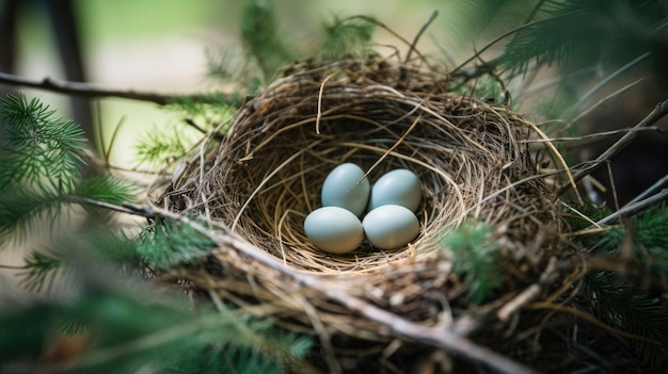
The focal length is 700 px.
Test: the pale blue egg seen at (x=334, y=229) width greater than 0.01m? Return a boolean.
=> True
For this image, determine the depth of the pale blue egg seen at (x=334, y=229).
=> Roughly 0.346m.
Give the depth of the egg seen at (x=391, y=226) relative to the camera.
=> Roughly 0.344m.
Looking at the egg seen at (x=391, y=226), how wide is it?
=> Roughly 0.022m.
